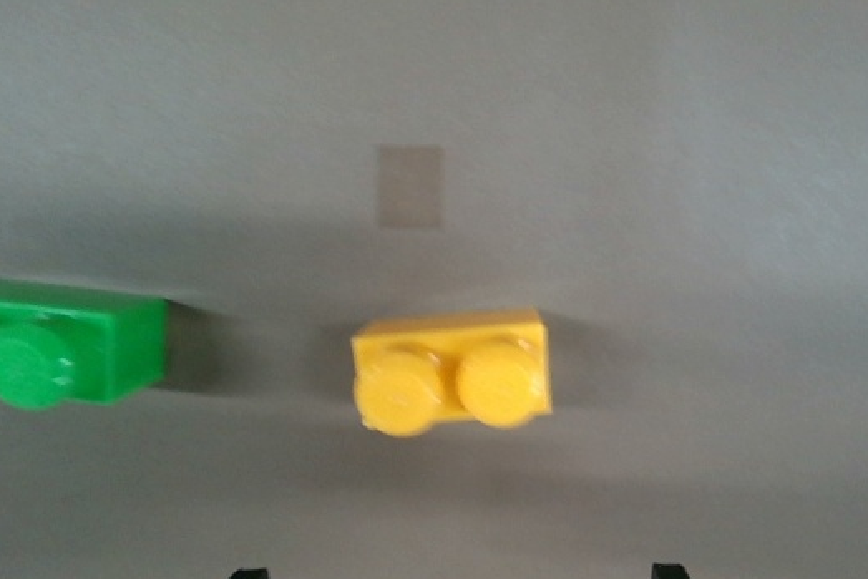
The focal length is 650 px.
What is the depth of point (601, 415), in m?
0.256
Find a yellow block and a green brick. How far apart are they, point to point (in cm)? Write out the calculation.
Yellow block: at (453, 374), depth ≈ 20.7 cm
Green brick: at (60, 345), depth ≈ 19.0 cm
Offset in the image plane ≈ 11.6 cm
Depth offset = 20.7 − 19.0 = 1.7 cm
Distance = √(offset in the image plane² + depth offset²) = √(11.6² + 1.7²) = 11.7 cm
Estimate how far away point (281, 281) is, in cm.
24.1
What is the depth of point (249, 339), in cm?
24.4
